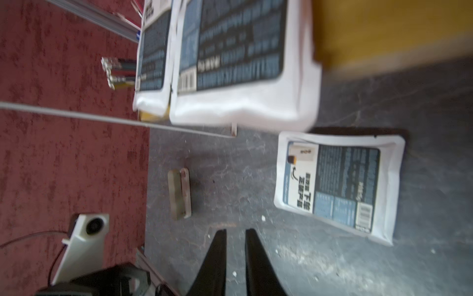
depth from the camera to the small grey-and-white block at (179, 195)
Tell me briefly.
Roughly 0.373 m.
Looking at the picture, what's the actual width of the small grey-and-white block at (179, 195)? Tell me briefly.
0.045 m or so.
